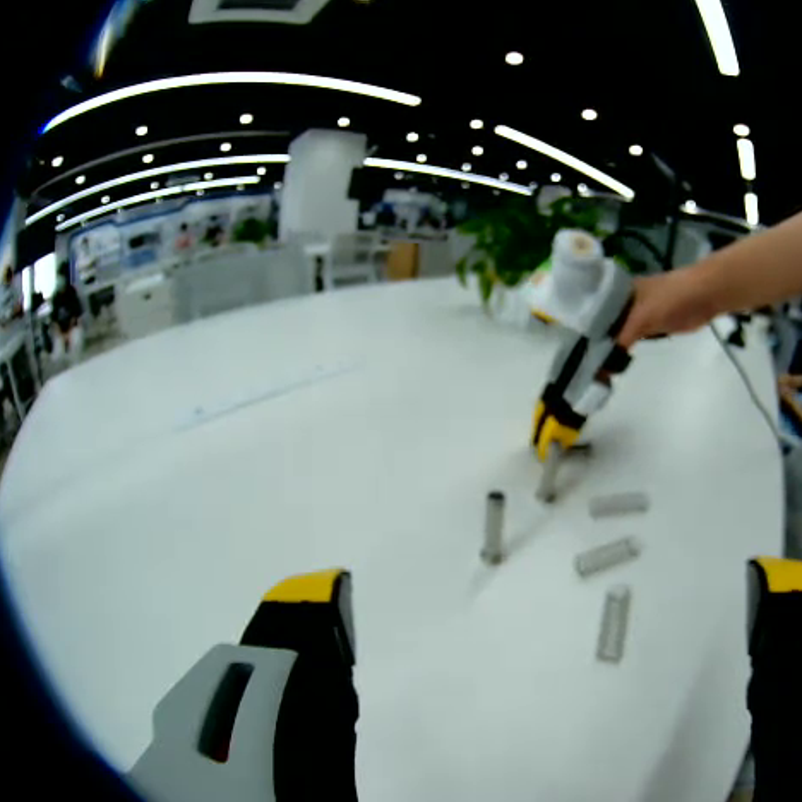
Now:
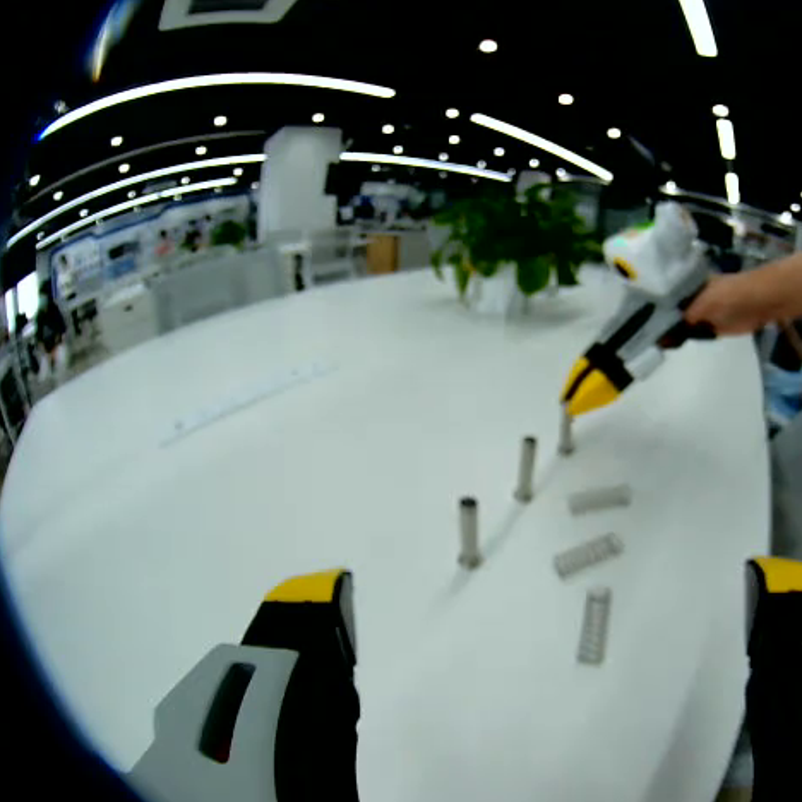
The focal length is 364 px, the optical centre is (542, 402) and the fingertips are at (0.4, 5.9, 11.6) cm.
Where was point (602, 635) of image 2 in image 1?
[620, 633]
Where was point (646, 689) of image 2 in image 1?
[660, 688]
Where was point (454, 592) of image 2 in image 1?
[475, 587]
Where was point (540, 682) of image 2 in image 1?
[557, 678]
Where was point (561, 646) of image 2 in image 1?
[578, 644]
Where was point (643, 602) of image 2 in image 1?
[660, 604]
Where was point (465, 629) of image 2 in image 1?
[484, 624]
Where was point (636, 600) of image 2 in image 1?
[653, 601]
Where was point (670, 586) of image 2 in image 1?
[686, 590]
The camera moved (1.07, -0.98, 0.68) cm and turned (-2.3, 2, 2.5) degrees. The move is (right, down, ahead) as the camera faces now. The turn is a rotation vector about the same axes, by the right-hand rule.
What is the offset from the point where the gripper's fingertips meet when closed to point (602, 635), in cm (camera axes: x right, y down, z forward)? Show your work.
Match in image 1: (620, 633)
Lens distortion: large, but it mostly cancels out here
Corrected for the turn = (620, 633) rotated by (2.3, -2, -2.5) degrees = (614, 608)
Disparity in y = 608 - 635 = -27 px
Pixels from centre = 608 - 402 = 206 px
Depth = (focal length * move down - pixels from centre * move ahead) / disparity = (364 * (-0.98) - 206 * 0.68) / (-27) = (-356.72 - 140.08) / (-27) = -496.8 / (-27) = 18.4 cm
Right of the camera: about 3.6 cm
Down from the camera: about 14.0 cm
Offset = (right, down, depth) - fingertips = (3.6, 14.0, 18.4) - (0.4, 5.9, 11.6) = (3.2, 8.1, 6.8) cm
Between the fingers? no
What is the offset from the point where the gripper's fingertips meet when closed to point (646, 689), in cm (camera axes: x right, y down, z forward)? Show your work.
Match in image 1: (660, 688)
Lens distortion: too large to triangulate
Estimated depth: about 15.3 cm
Right of the camera: about 6.0 cm
Down from the camera: about 16.4 cm
Offset = (right, down, depth) - fingertips = (6.0, 16.4, 15.3) - (0.4, 5.9, 11.6) = (5.6, 10.5, 3.7) cm
Between the fingers? no
